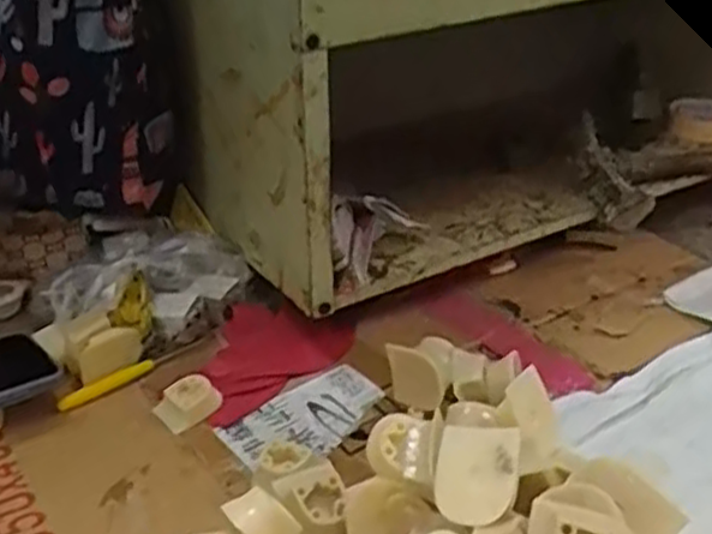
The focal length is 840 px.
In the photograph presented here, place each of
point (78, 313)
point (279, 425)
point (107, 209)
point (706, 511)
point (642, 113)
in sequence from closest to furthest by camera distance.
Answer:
point (706, 511)
point (279, 425)
point (78, 313)
point (107, 209)
point (642, 113)

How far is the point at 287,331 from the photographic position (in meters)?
0.674

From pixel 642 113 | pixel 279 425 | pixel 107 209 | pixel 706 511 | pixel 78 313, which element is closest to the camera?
pixel 706 511

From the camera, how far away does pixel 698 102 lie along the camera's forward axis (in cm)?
95.8

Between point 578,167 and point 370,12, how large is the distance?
315 mm

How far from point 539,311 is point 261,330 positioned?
0.768ft

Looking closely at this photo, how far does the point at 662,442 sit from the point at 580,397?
0.060 m

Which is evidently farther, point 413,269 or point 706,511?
point 413,269

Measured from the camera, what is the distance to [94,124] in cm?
65.9

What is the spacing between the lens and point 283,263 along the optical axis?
0.670m

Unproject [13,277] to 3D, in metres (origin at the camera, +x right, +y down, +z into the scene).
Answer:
(-0.311, 0.010, 0.753)

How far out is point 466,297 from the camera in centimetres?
75.7

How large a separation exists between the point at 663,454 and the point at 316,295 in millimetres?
263

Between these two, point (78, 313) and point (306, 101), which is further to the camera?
point (78, 313)

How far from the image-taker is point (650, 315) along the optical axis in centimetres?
71.3

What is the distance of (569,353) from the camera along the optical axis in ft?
2.201

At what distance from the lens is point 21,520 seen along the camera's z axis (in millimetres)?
507

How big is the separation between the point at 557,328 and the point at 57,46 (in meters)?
0.450

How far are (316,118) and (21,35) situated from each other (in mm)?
231

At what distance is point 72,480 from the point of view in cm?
54.6

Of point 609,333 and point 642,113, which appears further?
point 642,113

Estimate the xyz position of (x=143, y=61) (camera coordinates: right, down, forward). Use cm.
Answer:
(-17.0, -16.4, 65.8)

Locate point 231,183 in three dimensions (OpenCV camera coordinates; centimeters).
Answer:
(-10.8, -7.2, 71.9)
